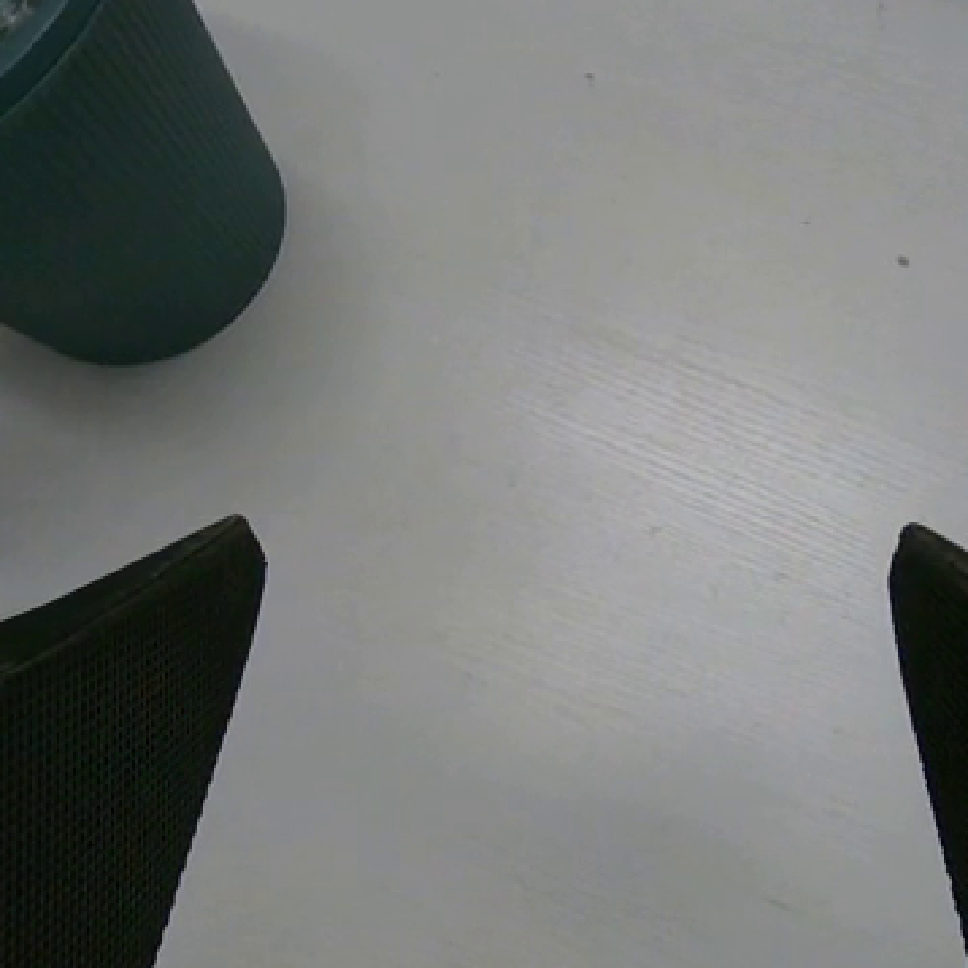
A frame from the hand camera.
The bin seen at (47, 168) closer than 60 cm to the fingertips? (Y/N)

Y

